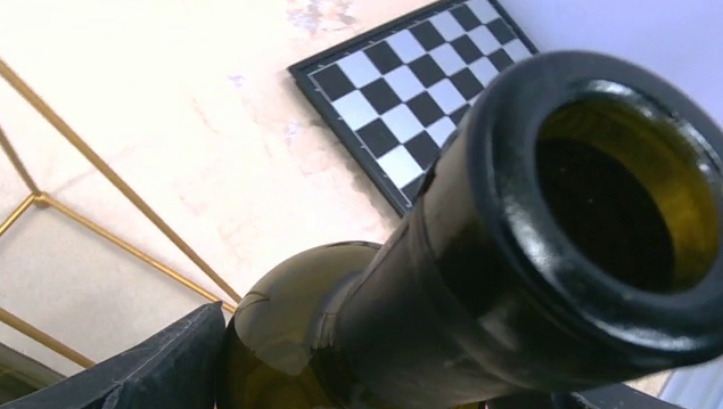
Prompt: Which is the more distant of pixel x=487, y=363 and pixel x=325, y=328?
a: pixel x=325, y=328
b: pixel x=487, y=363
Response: a

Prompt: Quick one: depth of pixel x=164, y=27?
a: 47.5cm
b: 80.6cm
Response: a

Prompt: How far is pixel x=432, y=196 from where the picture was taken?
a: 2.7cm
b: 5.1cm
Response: b

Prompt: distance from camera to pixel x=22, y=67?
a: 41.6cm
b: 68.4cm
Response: a

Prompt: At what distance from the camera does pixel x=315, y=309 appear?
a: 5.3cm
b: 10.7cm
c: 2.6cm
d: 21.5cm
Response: b

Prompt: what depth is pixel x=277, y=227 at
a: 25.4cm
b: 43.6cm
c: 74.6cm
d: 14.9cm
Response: b

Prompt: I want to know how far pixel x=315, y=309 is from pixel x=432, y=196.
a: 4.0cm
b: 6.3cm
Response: b

